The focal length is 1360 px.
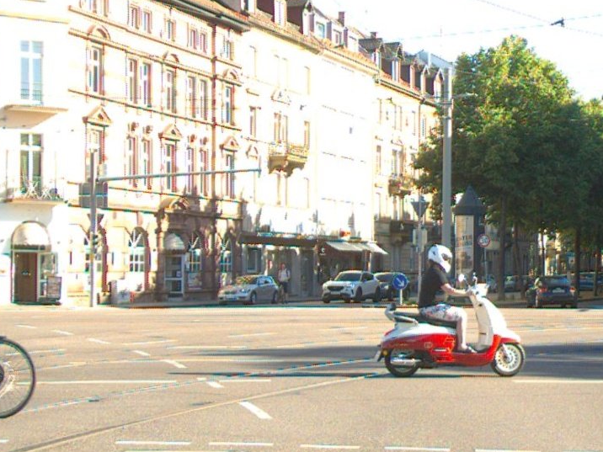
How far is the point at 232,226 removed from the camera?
2983 inches

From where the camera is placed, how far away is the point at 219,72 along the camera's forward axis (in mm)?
74808

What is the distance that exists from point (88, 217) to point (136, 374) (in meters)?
45.2

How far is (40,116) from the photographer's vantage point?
5984 cm

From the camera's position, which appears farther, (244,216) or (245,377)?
(244,216)

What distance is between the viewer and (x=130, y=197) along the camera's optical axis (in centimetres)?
6621

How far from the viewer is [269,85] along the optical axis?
80.9 meters

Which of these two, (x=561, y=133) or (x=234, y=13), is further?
(x=234, y=13)

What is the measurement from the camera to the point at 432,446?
1075cm

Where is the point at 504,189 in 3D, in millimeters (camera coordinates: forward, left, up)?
(68017, -10227, 1755)

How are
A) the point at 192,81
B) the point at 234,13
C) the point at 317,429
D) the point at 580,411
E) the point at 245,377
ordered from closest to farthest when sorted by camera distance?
the point at 317,429, the point at 580,411, the point at 245,377, the point at 192,81, the point at 234,13

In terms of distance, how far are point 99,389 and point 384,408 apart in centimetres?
362

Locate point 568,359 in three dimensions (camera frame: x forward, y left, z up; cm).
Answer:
(1979, -392, -189)

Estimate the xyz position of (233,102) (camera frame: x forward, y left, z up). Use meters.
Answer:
(76.67, 3.70, 6.56)

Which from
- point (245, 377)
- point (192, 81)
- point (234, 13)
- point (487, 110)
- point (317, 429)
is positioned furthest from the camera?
point (234, 13)

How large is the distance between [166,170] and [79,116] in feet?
28.4

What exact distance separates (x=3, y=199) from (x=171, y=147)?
13.3 m

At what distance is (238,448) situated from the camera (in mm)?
10577

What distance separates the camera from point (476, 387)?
15.6 m

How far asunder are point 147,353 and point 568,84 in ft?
168

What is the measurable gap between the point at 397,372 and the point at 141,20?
51.9 meters

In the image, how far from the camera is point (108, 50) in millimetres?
64043

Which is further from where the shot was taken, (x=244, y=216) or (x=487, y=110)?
(x=244, y=216)
